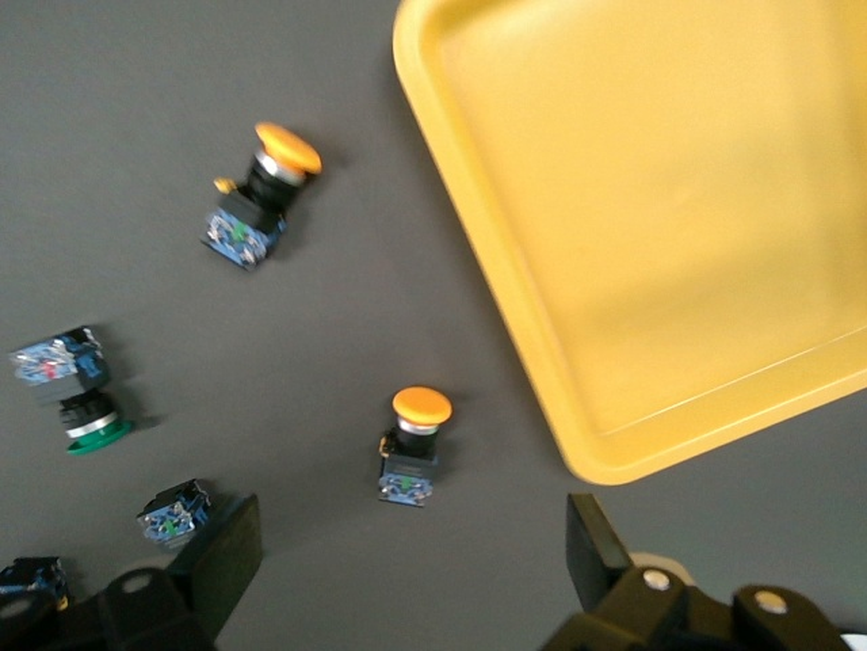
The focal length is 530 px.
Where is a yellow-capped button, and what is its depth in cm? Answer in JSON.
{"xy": [420, 406], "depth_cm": 35.0}
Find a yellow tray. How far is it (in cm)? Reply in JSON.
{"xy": [652, 162], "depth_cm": 32.2}
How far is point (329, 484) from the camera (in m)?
0.40
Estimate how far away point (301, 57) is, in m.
0.30
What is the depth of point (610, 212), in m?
0.33
